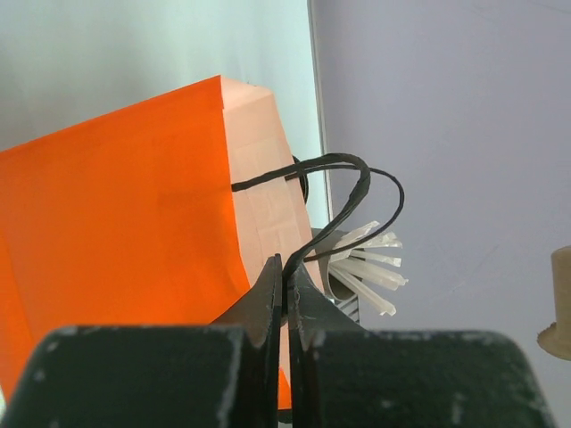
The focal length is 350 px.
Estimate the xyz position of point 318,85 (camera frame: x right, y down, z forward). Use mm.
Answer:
(62, -267, 706)

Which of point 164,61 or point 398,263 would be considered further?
point 398,263

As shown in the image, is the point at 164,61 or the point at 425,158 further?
the point at 425,158

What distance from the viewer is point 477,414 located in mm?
29

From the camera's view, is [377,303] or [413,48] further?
[413,48]

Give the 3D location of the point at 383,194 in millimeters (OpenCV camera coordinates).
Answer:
(196, -45, 722)

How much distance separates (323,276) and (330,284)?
0.192 feet

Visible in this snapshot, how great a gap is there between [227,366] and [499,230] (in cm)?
66.1

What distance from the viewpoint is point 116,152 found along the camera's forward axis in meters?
0.213

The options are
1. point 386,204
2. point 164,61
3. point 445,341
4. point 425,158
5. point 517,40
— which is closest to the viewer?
point 445,341

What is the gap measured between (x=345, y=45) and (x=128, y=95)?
460 mm

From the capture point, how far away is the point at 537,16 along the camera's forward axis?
0.492 meters

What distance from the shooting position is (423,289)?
70.6 cm

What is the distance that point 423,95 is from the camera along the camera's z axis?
0.624 metres

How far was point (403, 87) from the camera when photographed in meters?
0.644

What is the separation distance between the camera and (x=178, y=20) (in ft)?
1.563

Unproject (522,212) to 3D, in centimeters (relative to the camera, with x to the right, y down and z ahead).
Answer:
(37.7, -0.6, 55.6)

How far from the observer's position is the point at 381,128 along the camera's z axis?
69.3 cm

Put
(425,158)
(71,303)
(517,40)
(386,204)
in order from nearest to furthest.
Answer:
1. (71,303)
2. (517,40)
3. (425,158)
4. (386,204)

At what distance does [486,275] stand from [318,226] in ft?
1.059

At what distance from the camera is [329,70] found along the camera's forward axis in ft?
2.381

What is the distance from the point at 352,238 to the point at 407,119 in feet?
0.979

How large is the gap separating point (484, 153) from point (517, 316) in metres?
0.287
